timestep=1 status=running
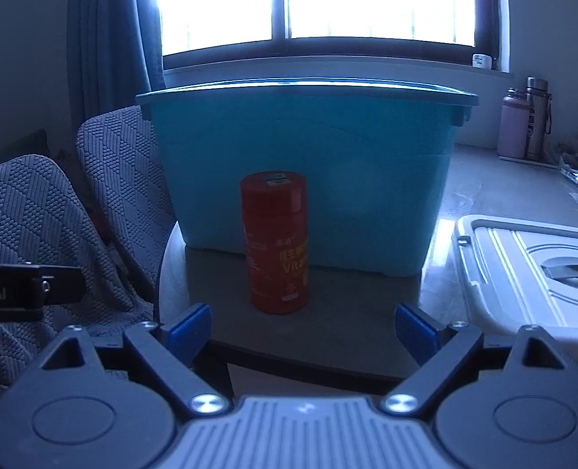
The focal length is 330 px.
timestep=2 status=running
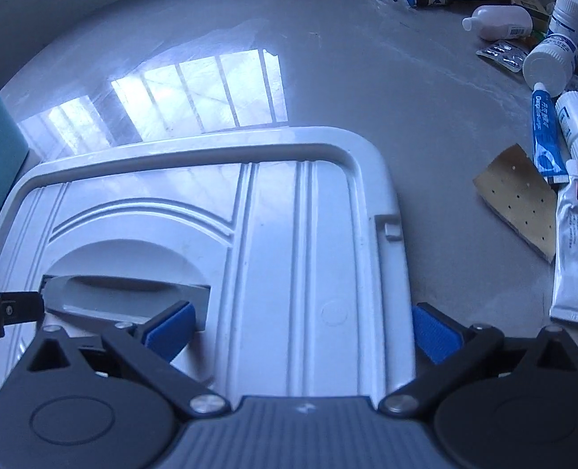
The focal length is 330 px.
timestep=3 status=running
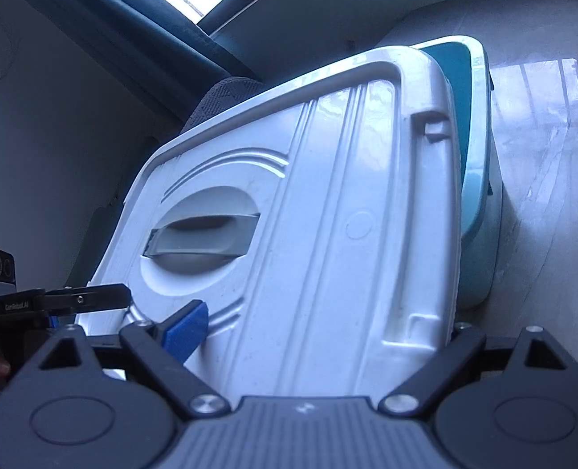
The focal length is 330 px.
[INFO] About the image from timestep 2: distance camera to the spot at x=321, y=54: 12.5 inches
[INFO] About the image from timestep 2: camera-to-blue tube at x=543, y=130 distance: 8.3 inches
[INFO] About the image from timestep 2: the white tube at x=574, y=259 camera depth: 6.3 inches
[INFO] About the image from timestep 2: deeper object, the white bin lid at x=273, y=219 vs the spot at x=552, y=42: The spot at x=552, y=42
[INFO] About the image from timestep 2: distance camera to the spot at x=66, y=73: 17.8 inches
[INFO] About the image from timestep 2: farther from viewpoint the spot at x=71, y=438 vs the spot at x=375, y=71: The spot at x=375, y=71
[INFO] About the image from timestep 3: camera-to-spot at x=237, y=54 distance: 41.4 inches
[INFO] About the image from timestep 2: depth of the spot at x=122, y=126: 12.2 inches
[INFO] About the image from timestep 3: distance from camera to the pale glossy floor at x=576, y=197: 9.4 inches
